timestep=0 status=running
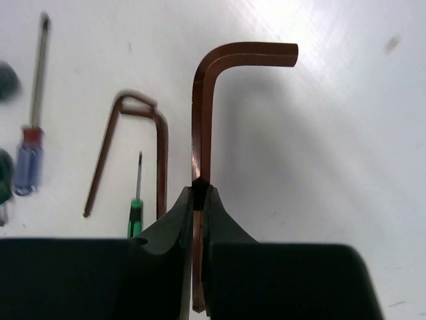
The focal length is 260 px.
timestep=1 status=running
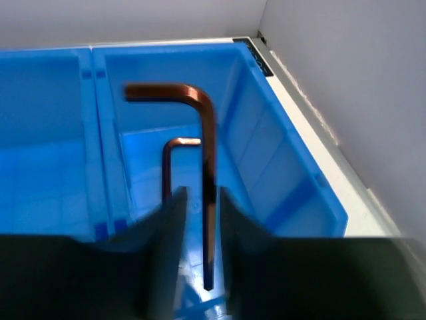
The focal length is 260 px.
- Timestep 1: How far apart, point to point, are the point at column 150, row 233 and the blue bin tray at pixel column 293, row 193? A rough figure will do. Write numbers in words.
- one hundred sixty millimetres
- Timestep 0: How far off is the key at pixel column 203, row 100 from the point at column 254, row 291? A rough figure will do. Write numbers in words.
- ninety-nine millimetres
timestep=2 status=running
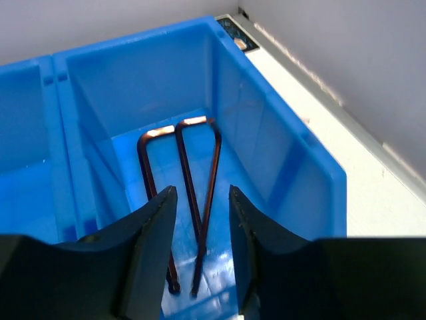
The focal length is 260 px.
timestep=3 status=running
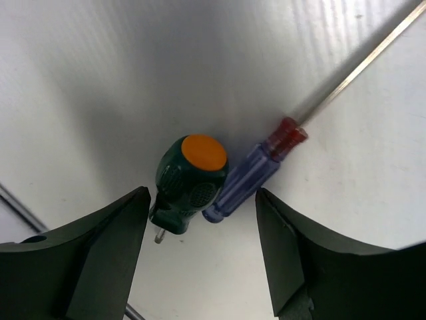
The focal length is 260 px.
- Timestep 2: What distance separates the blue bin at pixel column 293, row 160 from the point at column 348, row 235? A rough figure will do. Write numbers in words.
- one hundred twenty-one millimetres
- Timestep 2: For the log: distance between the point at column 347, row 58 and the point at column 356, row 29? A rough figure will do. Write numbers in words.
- thirty-six millimetres
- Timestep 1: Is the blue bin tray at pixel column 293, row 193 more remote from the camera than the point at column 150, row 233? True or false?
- true
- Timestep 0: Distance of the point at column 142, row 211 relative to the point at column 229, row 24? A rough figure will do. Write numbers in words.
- one hundred eighty-two millimetres
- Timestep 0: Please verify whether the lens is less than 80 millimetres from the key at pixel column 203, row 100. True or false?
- false
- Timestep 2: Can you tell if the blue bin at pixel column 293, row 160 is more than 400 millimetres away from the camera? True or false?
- false
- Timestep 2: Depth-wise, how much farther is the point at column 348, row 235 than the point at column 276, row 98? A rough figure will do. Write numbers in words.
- sixty-one millimetres
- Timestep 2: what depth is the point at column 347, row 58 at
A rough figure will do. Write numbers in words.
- three hundred thirty-seven millimetres
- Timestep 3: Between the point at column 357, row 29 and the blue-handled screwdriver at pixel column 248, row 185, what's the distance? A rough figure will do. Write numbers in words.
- eighty-six millimetres
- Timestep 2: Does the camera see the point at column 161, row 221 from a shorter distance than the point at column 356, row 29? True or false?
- true
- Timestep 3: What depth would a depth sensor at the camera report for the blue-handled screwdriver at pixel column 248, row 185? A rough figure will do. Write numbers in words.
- one hundred forty-three millimetres
